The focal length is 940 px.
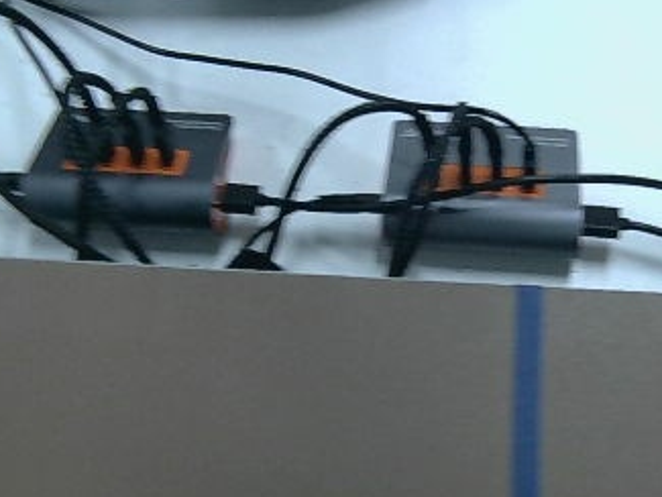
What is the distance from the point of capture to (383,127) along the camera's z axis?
1.608 ft

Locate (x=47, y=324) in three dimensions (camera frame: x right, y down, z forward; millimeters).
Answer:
(-105, 29, 364)

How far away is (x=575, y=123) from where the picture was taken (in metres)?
0.476

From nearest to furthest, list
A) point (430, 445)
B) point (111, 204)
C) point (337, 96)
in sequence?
1. point (430, 445)
2. point (111, 204)
3. point (337, 96)

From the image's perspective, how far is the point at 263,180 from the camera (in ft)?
1.591

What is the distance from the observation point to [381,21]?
1.676ft

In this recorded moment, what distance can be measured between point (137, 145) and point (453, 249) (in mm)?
159

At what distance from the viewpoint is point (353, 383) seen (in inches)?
13.44

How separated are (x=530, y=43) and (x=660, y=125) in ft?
0.268

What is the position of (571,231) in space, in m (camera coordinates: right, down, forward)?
(0.112, -0.008, 0.428)

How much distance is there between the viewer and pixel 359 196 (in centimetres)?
45.3

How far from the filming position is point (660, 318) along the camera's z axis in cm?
33.4

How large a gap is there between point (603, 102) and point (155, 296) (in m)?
0.255

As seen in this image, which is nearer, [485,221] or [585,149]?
[485,221]

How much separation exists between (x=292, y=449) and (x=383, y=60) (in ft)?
0.795

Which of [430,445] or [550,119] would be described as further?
[550,119]

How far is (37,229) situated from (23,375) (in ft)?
0.493

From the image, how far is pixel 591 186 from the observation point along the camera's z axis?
0.456 metres

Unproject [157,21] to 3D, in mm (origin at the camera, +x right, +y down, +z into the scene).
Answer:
(-94, -124, 529)

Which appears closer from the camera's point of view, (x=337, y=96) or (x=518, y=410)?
(x=518, y=410)

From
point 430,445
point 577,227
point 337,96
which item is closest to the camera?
point 430,445

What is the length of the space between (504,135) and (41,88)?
0.252 metres

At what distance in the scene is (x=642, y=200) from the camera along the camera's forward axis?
0.453 metres
